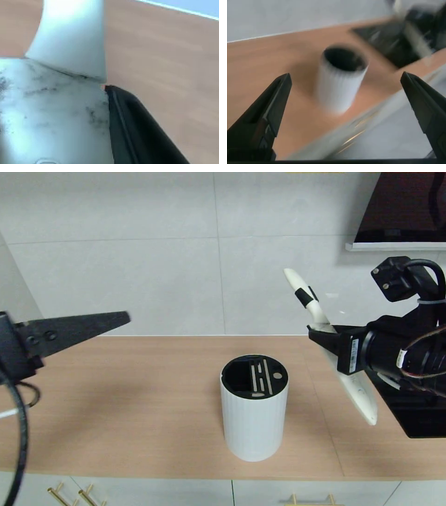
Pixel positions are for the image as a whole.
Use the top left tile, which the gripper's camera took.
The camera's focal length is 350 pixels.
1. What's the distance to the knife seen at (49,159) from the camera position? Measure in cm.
About 12 centimeters.
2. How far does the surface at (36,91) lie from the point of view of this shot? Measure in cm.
About 13 centimeters.
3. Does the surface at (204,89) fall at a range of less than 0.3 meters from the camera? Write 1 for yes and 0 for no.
0
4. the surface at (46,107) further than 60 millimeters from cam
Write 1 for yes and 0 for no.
1
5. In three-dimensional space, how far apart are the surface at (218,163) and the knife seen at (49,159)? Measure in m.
About 0.46 meters.
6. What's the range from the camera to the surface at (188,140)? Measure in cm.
About 55 centimeters.
